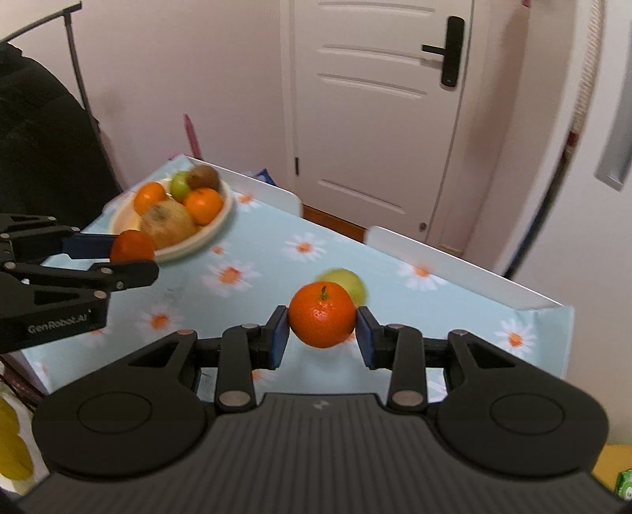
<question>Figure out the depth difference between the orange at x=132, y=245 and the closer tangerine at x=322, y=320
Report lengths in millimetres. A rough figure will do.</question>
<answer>44 millimeters.</answer>
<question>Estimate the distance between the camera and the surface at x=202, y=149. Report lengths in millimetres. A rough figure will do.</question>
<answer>1067 millimeters.</answer>
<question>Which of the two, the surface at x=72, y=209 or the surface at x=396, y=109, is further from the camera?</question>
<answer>The surface at x=396, y=109.</answer>
